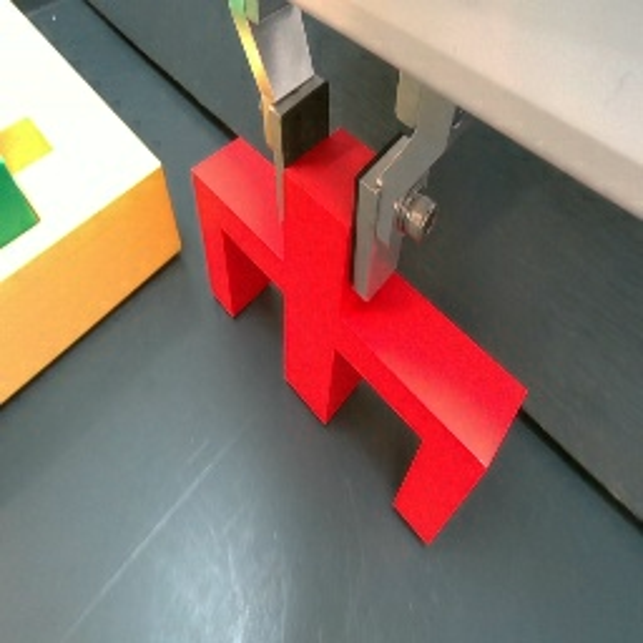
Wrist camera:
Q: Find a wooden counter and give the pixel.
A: Not in frame
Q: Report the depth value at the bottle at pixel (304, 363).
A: No bottle in this image
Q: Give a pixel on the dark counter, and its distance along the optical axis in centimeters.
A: (179, 528), 17.9 centimeters
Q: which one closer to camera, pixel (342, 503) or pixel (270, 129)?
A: Pixel (270, 129)
